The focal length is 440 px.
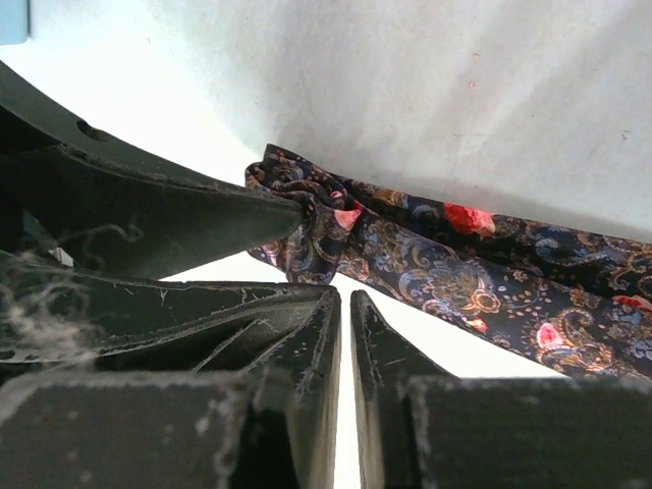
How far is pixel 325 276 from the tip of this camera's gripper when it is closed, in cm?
2.3

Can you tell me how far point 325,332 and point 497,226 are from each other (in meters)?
0.071

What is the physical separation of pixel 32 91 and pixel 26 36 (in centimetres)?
21.6

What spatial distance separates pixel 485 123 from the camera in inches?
5.39

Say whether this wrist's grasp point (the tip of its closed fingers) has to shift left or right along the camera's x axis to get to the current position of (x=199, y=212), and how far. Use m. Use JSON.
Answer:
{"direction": "left", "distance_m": 0.049}

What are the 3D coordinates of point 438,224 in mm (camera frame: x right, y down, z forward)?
(40, -7, 154)

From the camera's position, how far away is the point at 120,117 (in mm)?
256

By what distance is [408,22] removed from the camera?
0.460 ft

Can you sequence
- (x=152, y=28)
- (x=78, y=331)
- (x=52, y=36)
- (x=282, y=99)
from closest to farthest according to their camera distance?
(x=78, y=331) < (x=282, y=99) < (x=152, y=28) < (x=52, y=36)

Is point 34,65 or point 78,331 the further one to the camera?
point 34,65

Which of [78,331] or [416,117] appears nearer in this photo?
[78,331]

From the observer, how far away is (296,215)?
16.9cm

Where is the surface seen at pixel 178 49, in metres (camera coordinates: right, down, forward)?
(-0.069, -0.091, 0.208)

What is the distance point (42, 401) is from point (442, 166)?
0.451 ft

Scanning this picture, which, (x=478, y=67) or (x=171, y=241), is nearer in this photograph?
(x=478, y=67)

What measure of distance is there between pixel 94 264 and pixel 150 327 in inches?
2.55

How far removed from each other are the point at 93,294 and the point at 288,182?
9.7cm

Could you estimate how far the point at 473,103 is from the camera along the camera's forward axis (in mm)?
137

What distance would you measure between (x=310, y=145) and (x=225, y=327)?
94 millimetres

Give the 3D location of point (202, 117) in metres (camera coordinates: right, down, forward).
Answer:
(-0.060, -0.061, 0.215)

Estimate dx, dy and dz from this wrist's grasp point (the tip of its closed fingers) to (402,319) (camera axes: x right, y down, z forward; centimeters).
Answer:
(2.7, 1.4, 3.6)

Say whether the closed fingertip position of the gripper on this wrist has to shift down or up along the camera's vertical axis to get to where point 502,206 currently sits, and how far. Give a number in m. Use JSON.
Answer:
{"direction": "up", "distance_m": 0.031}

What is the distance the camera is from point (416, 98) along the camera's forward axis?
148 mm

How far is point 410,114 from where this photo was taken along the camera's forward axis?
15.1 cm

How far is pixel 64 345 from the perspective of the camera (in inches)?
3.25

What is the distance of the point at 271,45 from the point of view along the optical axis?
17.5cm

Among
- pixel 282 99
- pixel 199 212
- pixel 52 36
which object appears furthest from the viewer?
pixel 52 36
